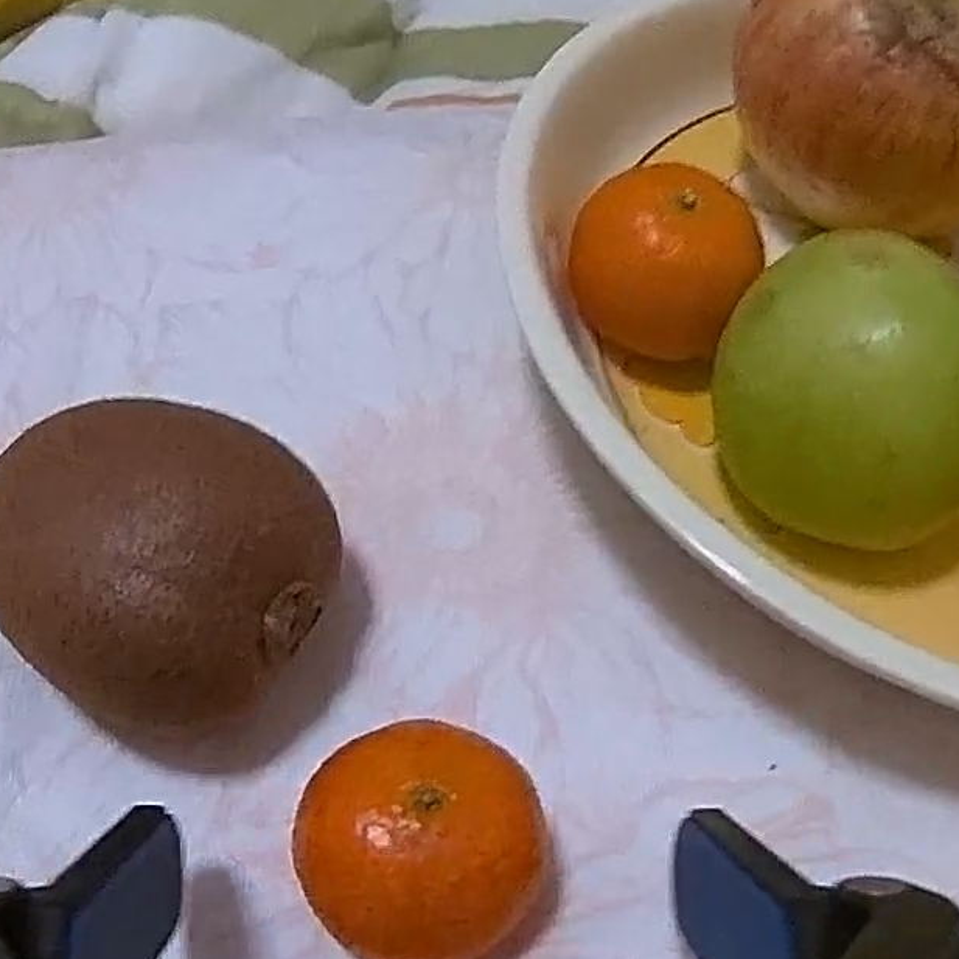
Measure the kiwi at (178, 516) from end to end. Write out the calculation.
Physical size ≈ 5.1 cm
Edges: (46, 679), (252, 426)
Size in the image = √((252 - 46)² + (679 - 426)²) = 326 px
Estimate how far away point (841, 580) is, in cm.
19.4
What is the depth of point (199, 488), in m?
0.168
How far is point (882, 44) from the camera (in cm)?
18.8
